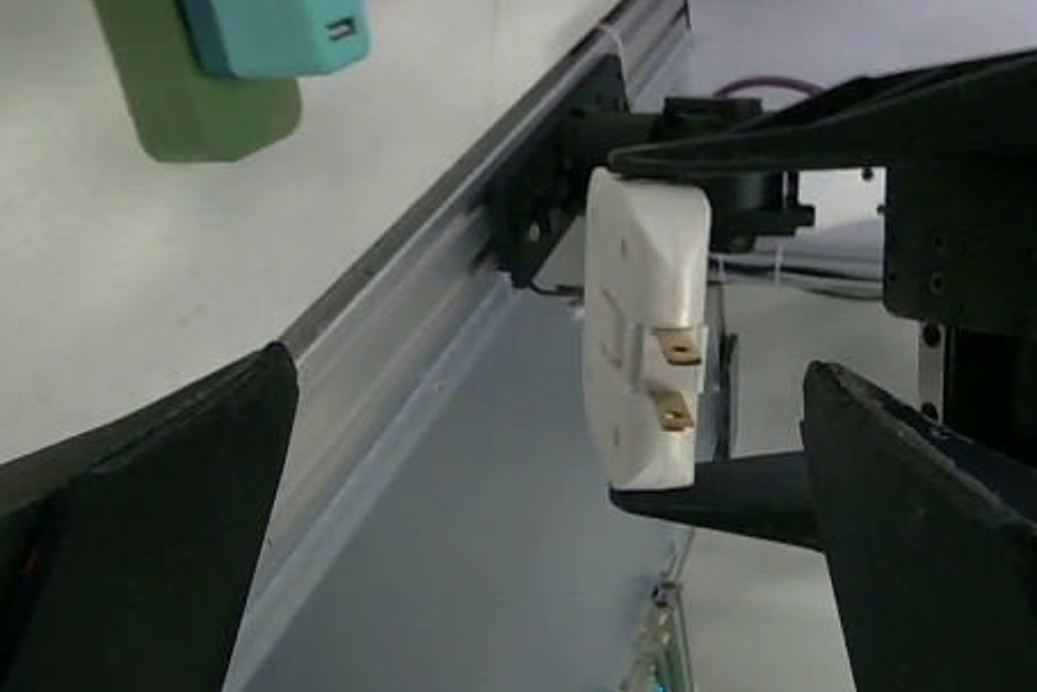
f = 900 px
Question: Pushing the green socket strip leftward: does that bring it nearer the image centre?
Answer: no

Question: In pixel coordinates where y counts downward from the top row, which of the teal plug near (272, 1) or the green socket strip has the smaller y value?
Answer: the teal plug

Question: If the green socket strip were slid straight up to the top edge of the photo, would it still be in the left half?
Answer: yes

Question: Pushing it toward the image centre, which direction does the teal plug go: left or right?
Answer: right

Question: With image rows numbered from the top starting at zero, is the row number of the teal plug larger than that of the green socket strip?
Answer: no

